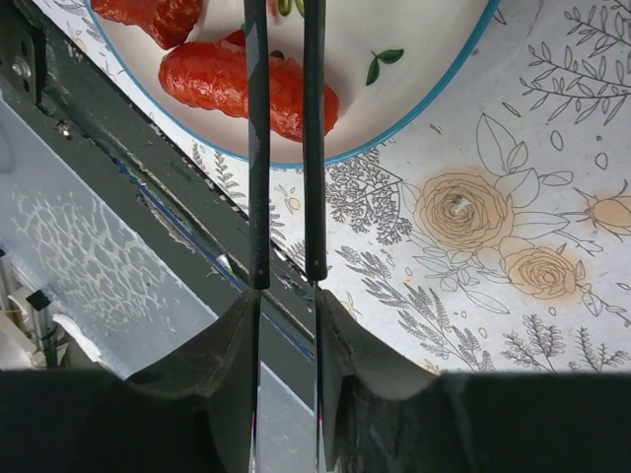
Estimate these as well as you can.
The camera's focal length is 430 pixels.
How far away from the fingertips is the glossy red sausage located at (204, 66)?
0.100 meters.

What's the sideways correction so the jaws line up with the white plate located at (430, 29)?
0.047 meters to the right.

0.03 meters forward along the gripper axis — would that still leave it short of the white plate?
Yes.

